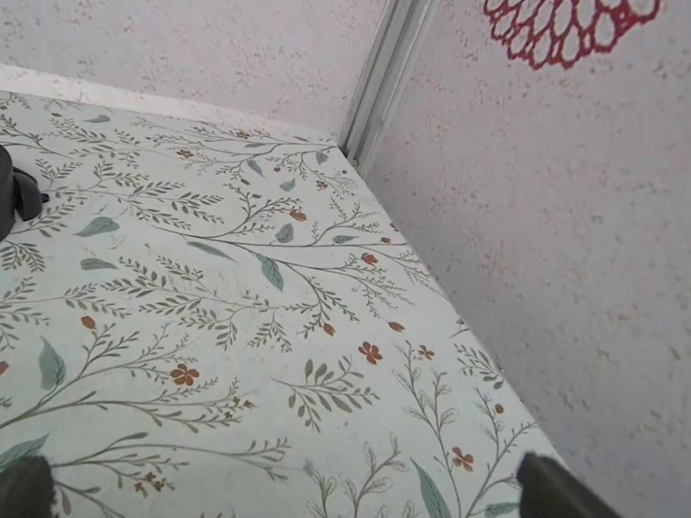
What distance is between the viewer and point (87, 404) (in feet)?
0.78

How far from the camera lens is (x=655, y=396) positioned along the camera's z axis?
13.93 inches

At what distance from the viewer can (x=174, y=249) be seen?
1.137 ft

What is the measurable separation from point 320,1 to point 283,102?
0.394ft

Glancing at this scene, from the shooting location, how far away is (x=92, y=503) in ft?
0.68

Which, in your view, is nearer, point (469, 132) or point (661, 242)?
point (661, 242)

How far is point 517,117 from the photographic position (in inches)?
17.68

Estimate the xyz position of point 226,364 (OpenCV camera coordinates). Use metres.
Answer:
(-0.072, 0.058, 0.287)

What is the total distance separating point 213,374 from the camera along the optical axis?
279mm

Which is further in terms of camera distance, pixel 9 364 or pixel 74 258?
pixel 74 258

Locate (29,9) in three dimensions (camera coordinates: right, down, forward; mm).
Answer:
(-316, -234, 431)

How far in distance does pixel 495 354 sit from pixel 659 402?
0.13m

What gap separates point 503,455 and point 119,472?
0.720 feet

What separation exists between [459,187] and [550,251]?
0.12 metres

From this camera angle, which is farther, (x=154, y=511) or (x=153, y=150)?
(x=153, y=150)

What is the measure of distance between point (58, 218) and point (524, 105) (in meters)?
0.39

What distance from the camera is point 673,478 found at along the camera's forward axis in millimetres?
345

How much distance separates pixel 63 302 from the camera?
0.897 feet

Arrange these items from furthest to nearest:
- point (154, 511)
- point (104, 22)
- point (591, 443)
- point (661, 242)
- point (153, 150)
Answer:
point (104, 22) → point (153, 150) → point (591, 443) → point (661, 242) → point (154, 511)

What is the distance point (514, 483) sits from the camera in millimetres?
305

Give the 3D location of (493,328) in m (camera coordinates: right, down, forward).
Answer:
(0.130, 0.056, 0.468)

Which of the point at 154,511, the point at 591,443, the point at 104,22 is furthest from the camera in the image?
the point at 104,22

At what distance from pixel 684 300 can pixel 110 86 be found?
544 mm
